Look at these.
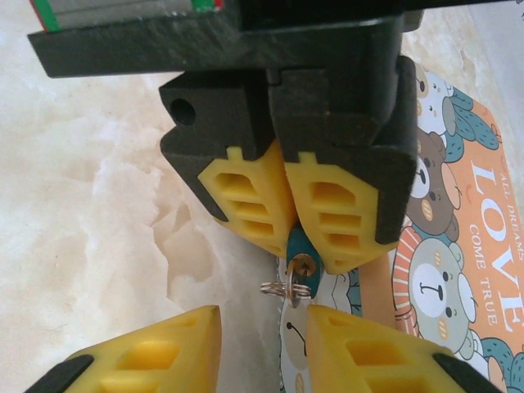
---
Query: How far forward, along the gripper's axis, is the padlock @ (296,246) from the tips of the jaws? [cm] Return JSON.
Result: {"estimate_cm": 1.5}
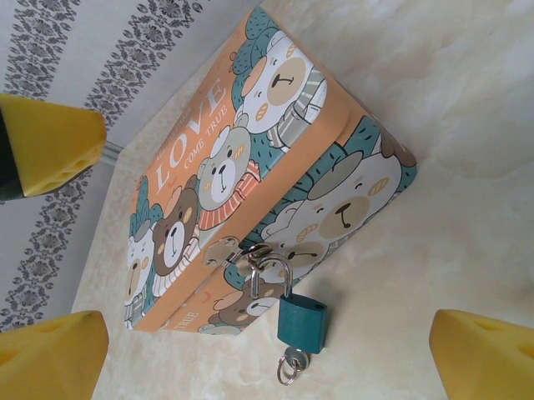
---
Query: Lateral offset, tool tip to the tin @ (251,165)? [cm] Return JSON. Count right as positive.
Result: {"right_cm": -0.7}
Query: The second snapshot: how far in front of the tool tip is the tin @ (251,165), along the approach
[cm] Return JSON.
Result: {"estimate_cm": 6.3}
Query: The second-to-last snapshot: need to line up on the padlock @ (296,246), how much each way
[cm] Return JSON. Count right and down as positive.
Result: {"right_cm": 1.0, "down_cm": -1.6}
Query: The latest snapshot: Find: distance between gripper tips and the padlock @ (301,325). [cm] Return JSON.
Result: {"estimate_cm": 7.4}
